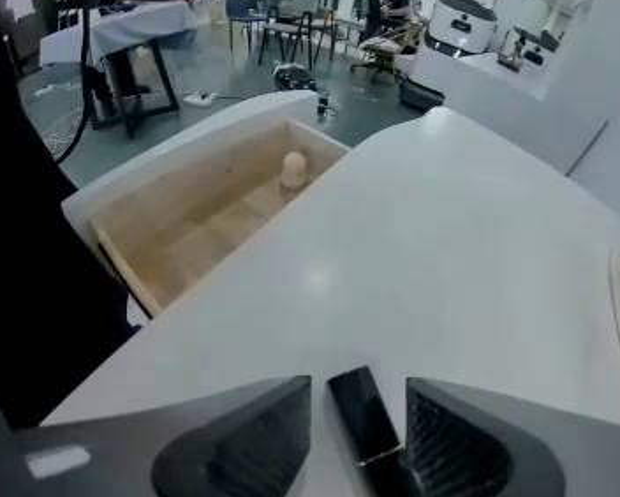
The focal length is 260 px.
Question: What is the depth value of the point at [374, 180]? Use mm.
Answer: 211 mm

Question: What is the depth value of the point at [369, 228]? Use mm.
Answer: 177 mm

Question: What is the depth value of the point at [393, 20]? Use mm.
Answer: 2151 mm

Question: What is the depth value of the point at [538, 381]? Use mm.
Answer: 111 mm

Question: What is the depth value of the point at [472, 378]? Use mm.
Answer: 115 mm

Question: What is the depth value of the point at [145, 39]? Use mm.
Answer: 1159 mm

